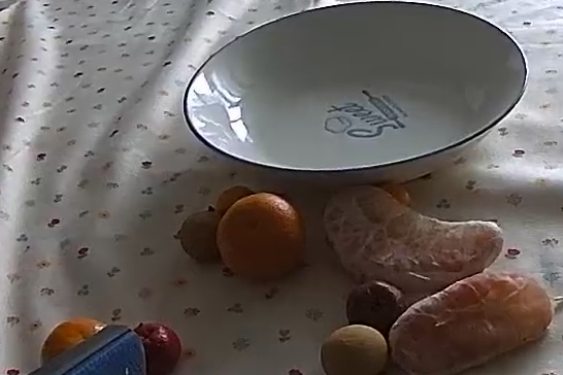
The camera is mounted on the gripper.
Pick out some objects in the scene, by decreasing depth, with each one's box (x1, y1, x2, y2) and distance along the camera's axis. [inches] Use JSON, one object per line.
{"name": "white oval plate", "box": [185, 0, 527, 182], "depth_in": 20.0}
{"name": "brown longan fruit", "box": [176, 210, 221, 264], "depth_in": 15.1}
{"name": "peeled pomelo segment", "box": [324, 186, 503, 297], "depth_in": 14.4}
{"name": "orange fruit", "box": [218, 194, 305, 281], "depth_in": 14.2}
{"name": "orange fruit", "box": [40, 318, 104, 362], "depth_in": 12.0}

